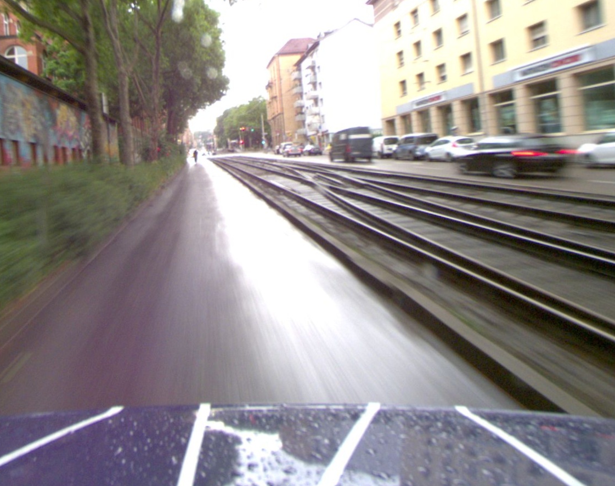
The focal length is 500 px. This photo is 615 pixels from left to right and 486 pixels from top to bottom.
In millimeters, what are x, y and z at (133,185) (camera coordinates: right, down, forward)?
(-4468, -1416, 12047)

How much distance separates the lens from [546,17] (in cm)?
2864

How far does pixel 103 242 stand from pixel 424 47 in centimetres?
4052

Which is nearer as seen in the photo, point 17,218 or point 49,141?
point 17,218

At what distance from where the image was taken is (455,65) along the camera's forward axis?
126ft

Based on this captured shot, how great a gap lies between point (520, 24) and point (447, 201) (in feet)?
76.0

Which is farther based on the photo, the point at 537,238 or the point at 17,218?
the point at 537,238

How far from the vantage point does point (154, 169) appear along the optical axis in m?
21.4

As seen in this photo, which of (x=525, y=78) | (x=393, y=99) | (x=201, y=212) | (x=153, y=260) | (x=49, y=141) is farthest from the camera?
(x=393, y=99)

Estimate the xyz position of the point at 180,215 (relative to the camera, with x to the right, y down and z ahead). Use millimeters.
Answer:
(-3354, -698, 12604)

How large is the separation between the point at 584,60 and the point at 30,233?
2832 centimetres

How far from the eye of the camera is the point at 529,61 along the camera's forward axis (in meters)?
30.6

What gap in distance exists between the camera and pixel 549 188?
1554cm

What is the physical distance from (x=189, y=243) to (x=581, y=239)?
603 centimetres

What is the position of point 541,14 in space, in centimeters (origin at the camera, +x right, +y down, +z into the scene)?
(1251, -1267, 2888)

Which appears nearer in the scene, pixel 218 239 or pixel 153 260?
pixel 153 260

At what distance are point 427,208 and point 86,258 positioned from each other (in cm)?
767

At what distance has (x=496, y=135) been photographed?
35481mm

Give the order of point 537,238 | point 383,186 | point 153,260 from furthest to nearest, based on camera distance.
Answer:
point 383,186 > point 537,238 > point 153,260

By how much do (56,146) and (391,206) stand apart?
15.7 m

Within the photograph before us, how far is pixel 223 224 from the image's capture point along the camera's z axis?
35.7ft

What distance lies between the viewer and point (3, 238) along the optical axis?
5485 millimetres

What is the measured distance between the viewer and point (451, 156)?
101 ft
